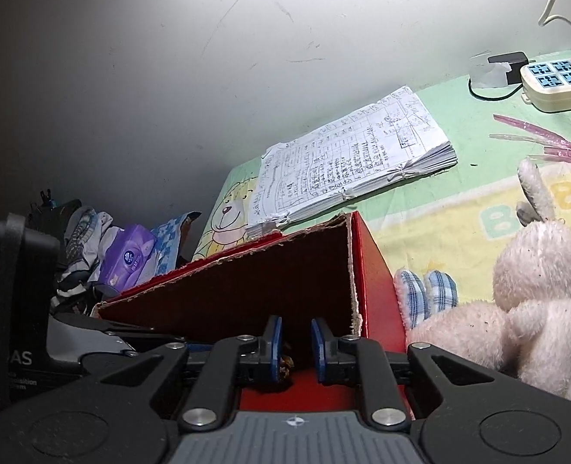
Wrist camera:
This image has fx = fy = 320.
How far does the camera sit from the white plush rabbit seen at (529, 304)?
About 13.0 cm.
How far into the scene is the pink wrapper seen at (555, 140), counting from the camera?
About 25.5 cm.
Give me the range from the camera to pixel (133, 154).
About 64.7 cm.
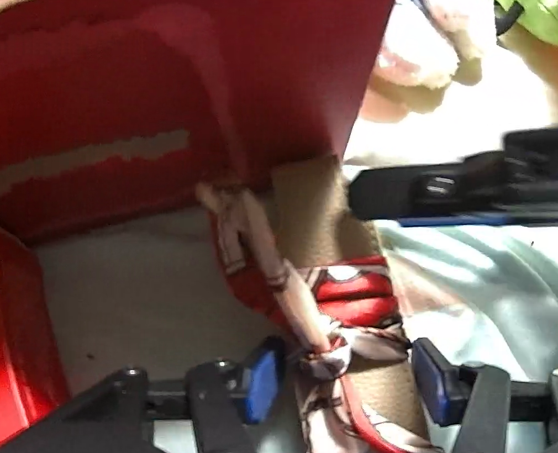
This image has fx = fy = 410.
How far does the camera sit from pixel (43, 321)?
About 16.5 cm.
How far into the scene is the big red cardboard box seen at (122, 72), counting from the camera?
About 10.7 cm.
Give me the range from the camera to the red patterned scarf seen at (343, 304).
About 14.4 cm.
